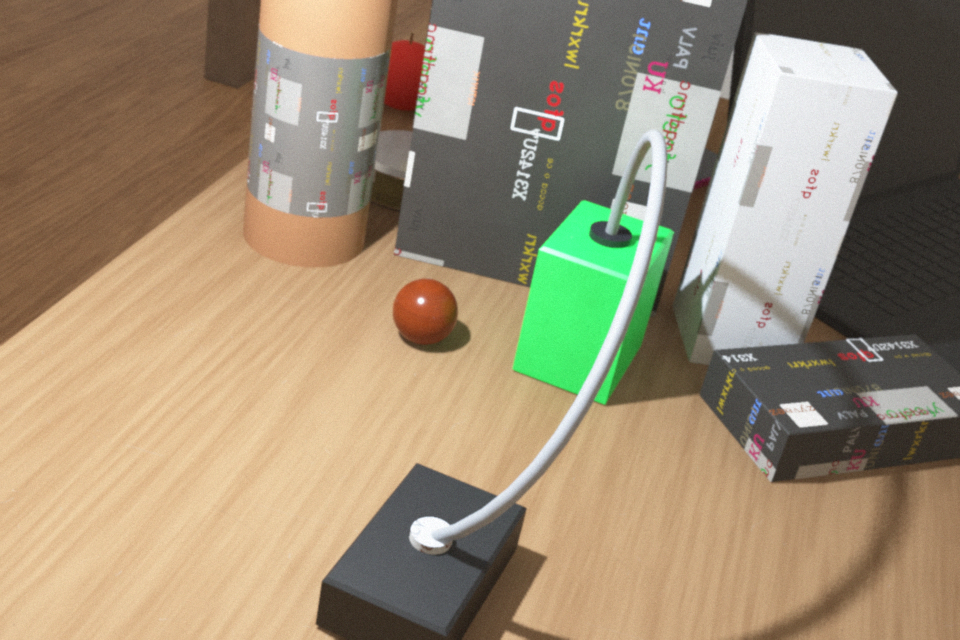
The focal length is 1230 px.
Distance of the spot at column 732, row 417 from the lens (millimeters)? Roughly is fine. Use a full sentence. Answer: The picture puts the spot at column 732, row 417 at a depth of 775 millimeters.
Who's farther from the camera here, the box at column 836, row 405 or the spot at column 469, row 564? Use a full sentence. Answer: For the box at column 836, row 405 versus the spot at column 469, row 564, the deeper object is the box at column 836, row 405.
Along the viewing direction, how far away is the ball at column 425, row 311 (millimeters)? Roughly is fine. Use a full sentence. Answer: Looking through the camera, the ball at column 425, row 311 is about 777 millimeters away.
